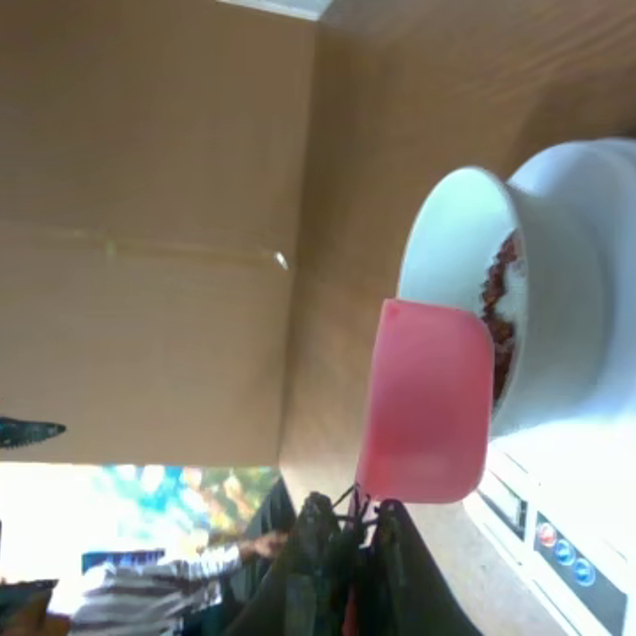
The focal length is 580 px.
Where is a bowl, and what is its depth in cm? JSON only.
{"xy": [474, 209], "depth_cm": 26.9}
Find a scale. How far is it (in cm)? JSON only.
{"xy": [580, 502], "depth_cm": 25.3}
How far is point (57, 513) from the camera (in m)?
2.626
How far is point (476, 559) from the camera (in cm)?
37.9
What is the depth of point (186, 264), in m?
1.003
